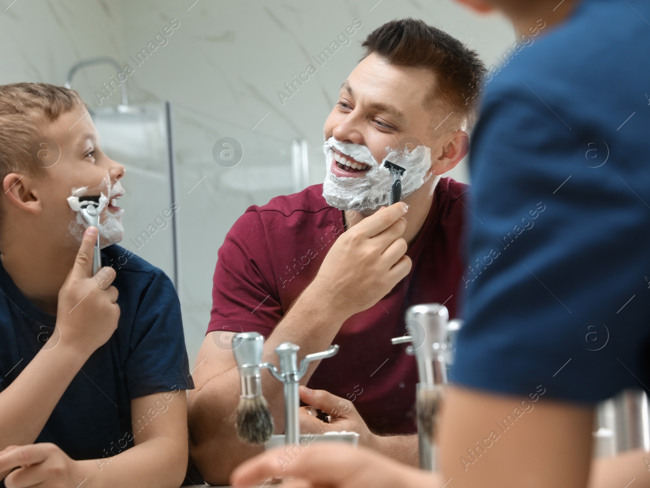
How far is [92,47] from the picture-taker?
0.95 meters

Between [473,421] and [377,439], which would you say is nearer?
[473,421]

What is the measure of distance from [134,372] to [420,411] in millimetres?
319

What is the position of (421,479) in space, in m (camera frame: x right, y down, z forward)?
(0.04, 0.11, 0.29)

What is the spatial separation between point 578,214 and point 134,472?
576mm

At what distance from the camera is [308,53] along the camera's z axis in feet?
2.29

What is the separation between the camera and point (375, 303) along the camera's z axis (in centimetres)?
64

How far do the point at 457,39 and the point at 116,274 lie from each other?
0.45 metres

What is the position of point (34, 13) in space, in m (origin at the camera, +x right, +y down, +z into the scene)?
(-0.58, -0.46, 1.26)

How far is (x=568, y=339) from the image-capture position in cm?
22

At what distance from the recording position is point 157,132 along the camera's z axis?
89cm

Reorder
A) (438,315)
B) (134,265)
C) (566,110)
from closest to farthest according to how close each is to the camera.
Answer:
(566,110) < (438,315) < (134,265)

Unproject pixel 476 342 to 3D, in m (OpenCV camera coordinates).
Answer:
(0.06, 0.04, 0.23)

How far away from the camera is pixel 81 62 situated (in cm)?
104

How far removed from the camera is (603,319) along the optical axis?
23cm

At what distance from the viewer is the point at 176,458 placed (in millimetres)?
677

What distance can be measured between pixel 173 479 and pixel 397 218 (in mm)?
366

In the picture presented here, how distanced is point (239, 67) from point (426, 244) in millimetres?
289

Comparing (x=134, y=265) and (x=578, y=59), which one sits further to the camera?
(x=134, y=265)

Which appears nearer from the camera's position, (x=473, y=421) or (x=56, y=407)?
(x=473, y=421)

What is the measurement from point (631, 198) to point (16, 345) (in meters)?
0.63

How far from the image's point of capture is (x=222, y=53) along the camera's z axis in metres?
0.72

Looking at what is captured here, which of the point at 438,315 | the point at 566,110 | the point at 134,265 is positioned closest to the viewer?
the point at 566,110
